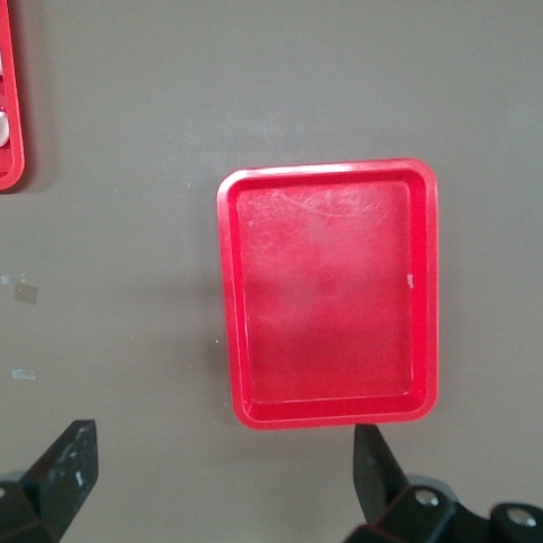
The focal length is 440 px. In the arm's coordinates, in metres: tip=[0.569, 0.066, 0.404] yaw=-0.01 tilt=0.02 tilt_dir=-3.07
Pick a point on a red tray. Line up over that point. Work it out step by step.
Red tray: pixel (329, 243)
Where the gripper would land: (253, 282)
Offset right in the picture ≈ 0.098 m
Offset up in the picture ≈ 0.048 m
Picture right, in the arm's axes = (cos(yaw), sin(yaw)) = (cos(-0.01), sin(-0.01)) = (1.000, -0.010)
Picture up, in the arm's axes = (-sin(yaw), cos(yaw)) = (0.010, 1.000)
Move = offset right · picture right + offset up · picture up = 0.098 · (1.000, -0.010) + 0.048 · (0.010, 1.000) = (0.098, 0.047) m
Target = tip + move = (0.569, 0.066) + (0.098, 0.047) = (0.667, 0.113) m
Length of the move = √(0.098² + 0.047²) = 0.109 m
Lined up before moving (within 0.02 m)? 0.109 ≥ 0.02, so no
